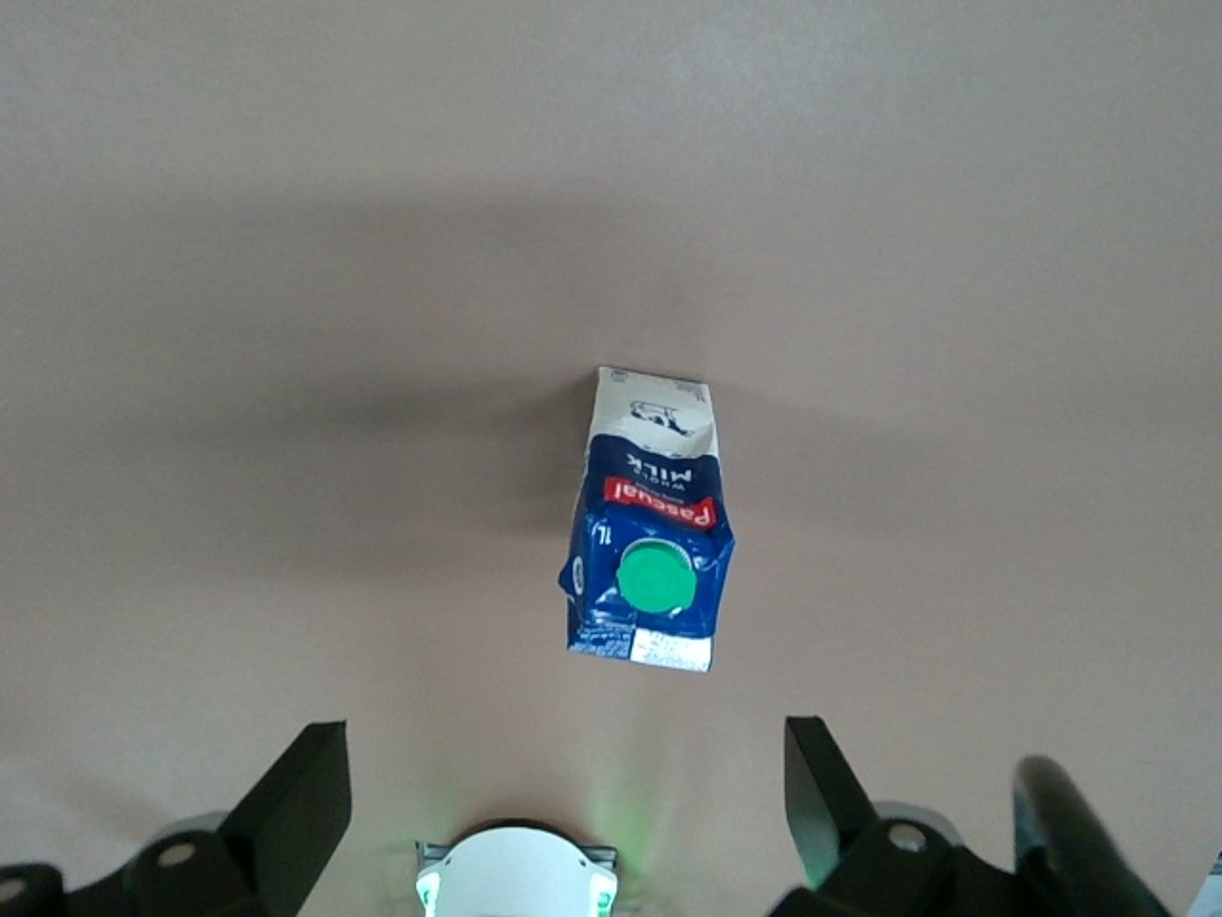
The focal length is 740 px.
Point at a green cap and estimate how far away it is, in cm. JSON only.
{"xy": [655, 574], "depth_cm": 32.6}
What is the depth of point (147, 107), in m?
0.425
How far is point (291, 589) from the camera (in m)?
0.565
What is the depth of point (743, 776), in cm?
65.2
